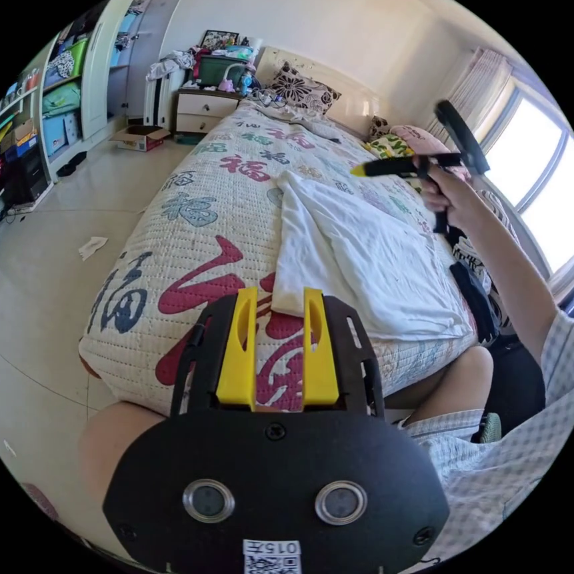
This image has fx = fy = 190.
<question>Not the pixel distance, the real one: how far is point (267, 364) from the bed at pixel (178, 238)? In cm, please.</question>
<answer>17.8</answer>
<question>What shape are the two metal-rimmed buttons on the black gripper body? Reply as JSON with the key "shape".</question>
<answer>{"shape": "round"}</answer>
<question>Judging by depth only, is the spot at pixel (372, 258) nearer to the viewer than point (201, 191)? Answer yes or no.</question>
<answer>No.</answer>
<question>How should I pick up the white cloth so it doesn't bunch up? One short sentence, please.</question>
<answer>Pinch it by two corners and lift it slowly.</answer>
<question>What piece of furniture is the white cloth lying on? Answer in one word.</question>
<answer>Bed</answer>
